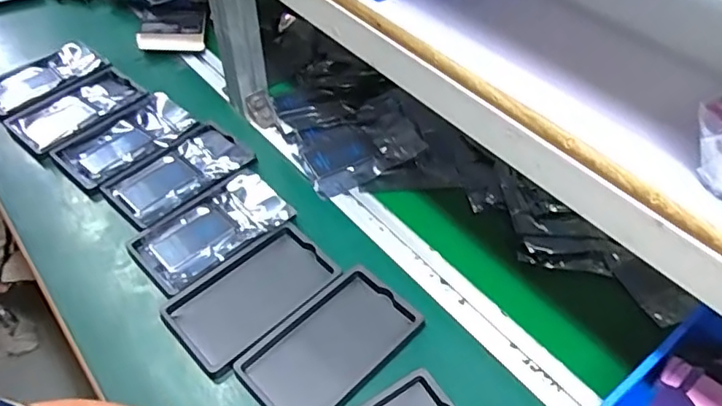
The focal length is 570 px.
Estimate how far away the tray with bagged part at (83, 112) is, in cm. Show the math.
Edge pixels: (17, 140), (134, 82)
True size ≈ 17.2 cm
Apparent size = √((134 - 17)² + (140 - 82)²) = 131 px
Distance from the camera = focal length · true size / apparent size = 570 · 17.2 / 131 = 74.8 cm
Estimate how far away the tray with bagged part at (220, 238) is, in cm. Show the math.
Edge pixels: (145, 272), (273, 189)
True size ≈ 16.4 cm
Apparent size = √((273 - 145)² + (272 - 189)²) = 153 px
Distance from the camera = focal length · true size / apparent size = 570 · 16.4 / 153 = 61.1 cm
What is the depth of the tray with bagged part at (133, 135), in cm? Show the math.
Edge pixels: (70, 177), (184, 108)
True size ≈ 16.6 cm
Apparent size = √((184 - 70)² + (177 - 108)²) = 133 px
Distance from the camera = focal length · true size / apparent size = 570 · 16.6 / 133 = 71.1 cm
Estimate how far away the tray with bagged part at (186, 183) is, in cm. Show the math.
Edge pixels: (119, 212), (235, 139)
True size ≈ 16.2 cm
Apparent size = √((235 - 119)² + (212 - 139)²) = 137 px
Distance from the camera = focal length · true size / apparent size = 570 · 16.2 / 137 = 67.4 cm
